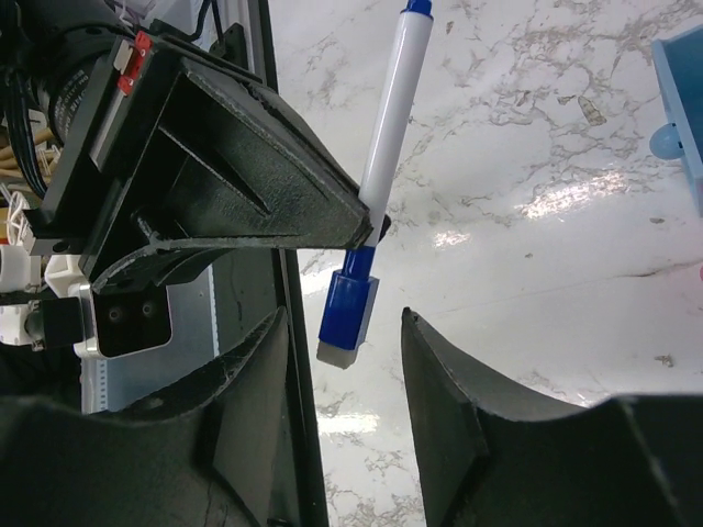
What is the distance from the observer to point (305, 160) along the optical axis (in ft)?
0.432

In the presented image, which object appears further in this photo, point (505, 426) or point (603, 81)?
point (603, 81)

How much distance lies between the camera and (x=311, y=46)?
480 millimetres

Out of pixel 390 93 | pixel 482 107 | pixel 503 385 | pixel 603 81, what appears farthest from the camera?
pixel 482 107

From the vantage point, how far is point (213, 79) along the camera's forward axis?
0.137m

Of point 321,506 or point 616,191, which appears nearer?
point 616,191

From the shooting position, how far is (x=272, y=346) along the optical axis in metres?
0.118

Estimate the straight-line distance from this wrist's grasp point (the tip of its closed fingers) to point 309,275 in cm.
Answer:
30.8

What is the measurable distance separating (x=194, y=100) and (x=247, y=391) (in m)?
0.103

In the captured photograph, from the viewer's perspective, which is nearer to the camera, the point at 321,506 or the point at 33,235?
the point at 33,235

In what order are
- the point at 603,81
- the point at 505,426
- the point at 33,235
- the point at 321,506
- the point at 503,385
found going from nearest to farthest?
1. the point at 505,426
2. the point at 503,385
3. the point at 33,235
4. the point at 603,81
5. the point at 321,506

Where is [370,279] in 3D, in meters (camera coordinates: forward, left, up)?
(0.135, -0.007, -0.005)

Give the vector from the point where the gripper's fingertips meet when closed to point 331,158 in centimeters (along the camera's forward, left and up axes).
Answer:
(0.1, 0.4, 5.8)

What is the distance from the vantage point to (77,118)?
0.497 feet

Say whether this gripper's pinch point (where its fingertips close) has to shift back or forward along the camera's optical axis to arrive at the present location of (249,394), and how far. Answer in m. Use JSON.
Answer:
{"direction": "back", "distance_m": 0.058}

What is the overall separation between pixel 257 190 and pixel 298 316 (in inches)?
12.90

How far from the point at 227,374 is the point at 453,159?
1.005 ft

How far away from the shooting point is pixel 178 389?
0.085 metres

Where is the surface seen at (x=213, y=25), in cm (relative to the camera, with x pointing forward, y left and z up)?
(60.7, 19.4, 34.1)

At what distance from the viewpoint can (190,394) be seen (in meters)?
0.081

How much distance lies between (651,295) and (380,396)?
22.3cm

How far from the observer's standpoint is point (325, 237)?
0.132 metres

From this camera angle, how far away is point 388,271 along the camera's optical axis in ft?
1.275

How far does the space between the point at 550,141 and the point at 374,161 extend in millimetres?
233

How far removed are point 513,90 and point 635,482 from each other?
0.346 meters

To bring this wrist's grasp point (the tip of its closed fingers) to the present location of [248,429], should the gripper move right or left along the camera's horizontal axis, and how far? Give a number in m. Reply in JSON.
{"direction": "left", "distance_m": 0.019}

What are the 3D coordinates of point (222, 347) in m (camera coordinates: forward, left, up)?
(0.535, 0.158, -0.103)
